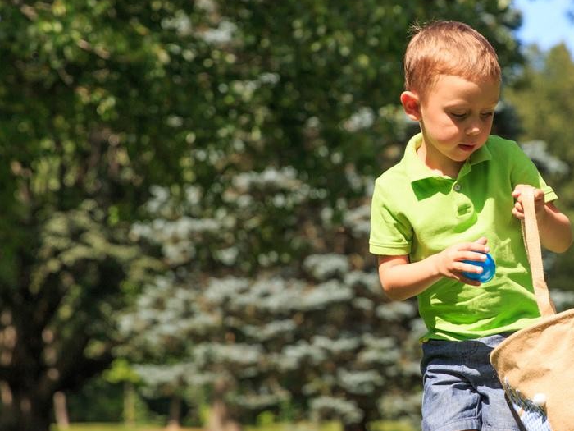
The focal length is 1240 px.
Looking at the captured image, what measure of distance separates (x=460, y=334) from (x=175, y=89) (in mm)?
7975

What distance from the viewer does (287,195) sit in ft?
44.4

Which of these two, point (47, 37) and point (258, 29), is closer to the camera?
point (47, 37)

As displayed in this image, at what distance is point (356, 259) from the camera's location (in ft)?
60.3

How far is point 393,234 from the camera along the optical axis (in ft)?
12.3

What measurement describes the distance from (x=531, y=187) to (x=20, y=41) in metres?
7.35

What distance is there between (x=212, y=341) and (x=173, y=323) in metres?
0.67

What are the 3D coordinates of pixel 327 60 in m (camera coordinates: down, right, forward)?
(-1.44, 0.38, 11.67)

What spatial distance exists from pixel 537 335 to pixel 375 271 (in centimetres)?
1542

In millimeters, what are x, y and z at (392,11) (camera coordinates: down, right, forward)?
(-1837, 951, 11240)

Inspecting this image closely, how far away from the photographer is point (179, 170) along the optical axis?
1287 centimetres

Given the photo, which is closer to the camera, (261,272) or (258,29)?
(258,29)

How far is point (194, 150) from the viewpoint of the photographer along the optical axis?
12619 millimetres

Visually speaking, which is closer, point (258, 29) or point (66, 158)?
point (258, 29)

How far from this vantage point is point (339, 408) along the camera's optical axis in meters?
17.9

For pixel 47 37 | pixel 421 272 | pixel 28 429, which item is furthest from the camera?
pixel 28 429

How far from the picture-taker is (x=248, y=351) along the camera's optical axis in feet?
60.4

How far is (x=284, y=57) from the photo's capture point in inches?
458

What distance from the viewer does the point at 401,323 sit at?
18.4m

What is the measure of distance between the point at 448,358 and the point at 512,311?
9.4 inches

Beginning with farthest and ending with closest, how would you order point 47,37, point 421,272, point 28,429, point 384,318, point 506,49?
point 28,429 → point 384,318 → point 506,49 → point 47,37 → point 421,272

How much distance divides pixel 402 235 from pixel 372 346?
1424 cm

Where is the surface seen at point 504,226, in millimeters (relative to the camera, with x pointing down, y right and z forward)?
(32, 659, 3734)
